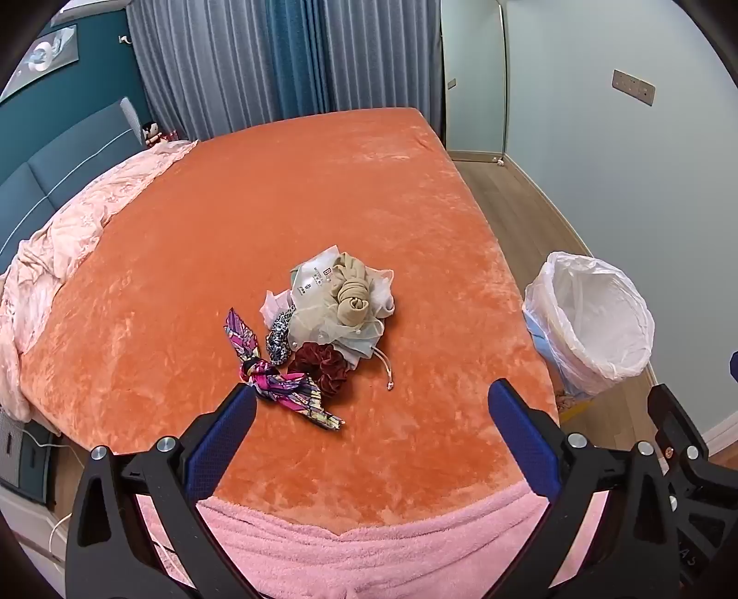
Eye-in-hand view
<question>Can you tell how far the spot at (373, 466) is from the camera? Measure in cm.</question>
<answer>27.8 cm</answer>
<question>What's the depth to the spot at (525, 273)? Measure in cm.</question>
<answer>111.8 cm</answer>
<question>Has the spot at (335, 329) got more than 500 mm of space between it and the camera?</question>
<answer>Nope</answer>
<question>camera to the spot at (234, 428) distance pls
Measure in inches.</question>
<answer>3.6 in</answer>
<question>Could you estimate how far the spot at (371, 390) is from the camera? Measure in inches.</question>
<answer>13.4 in</answer>
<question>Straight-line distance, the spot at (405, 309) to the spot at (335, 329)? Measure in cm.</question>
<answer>13.0 cm</answer>
